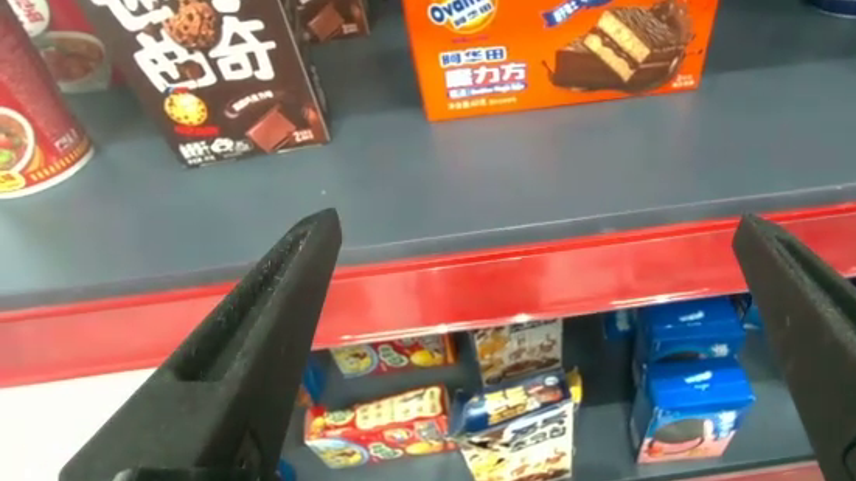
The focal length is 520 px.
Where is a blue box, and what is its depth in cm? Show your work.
Location: (695, 397)
Endpoints: (633, 415), (750, 404)
Span in pixels = sqrt((750 - 633)^2 + (415 - 404)^2) = 118 px
Real span ≈ 12.0 cm
Distance = focal length * real span / span in pixels = 520 * 12.0 / 118 = 52.9 cm
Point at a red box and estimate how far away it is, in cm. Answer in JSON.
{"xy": [392, 429], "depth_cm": 54.0}
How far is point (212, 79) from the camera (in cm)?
27.0
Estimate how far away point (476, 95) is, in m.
0.315
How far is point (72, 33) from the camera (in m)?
0.351
